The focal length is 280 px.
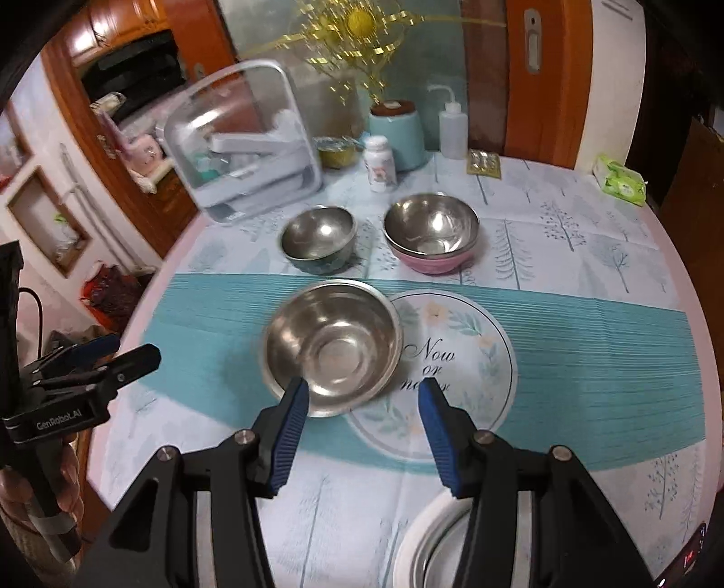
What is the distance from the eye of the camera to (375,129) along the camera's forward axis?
433 mm

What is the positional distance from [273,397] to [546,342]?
1.072 feet

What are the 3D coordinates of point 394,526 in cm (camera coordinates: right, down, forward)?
(3.0, 20.5, 20.5)

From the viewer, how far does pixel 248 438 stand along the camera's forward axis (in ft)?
0.241

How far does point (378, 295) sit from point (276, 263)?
208 millimetres

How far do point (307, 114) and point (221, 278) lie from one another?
1.556ft

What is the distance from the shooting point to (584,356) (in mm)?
252

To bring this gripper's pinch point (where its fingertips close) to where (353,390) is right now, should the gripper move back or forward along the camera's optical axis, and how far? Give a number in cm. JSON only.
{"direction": "forward", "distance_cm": 15.6}

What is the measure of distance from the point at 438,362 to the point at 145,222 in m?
1.336

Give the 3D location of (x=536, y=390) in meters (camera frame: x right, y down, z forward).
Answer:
(0.187, 0.085, 0.249)

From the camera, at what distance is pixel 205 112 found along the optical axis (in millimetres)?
337

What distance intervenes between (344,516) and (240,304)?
1.036ft

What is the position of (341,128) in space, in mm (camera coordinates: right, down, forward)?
(-54, -458, 580)

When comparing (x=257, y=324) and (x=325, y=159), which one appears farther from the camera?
(x=325, y=159)

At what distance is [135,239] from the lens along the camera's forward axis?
39.93 inches

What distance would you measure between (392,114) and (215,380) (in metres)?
0.517

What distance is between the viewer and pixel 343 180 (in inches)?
20.21

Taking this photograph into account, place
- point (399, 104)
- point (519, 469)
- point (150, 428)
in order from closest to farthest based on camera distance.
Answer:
point (519, 469), point (150, 428), point (399, 104)

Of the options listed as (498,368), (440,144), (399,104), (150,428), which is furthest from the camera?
(440,144)

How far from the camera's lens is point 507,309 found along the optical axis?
1.005 feet

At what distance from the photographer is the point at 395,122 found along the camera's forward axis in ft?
1.336

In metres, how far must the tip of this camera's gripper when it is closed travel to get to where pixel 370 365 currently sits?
0.169

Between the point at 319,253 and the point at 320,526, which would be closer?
the point at 320,526

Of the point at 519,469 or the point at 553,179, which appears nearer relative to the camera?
the point at 519,469

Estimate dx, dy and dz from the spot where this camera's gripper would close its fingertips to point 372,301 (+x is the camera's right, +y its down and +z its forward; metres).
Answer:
(0.009, -0.048, 0.164)

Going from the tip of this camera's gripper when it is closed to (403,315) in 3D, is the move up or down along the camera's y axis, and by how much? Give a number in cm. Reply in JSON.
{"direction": "up", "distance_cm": 3.2}

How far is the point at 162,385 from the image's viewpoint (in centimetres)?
33.3
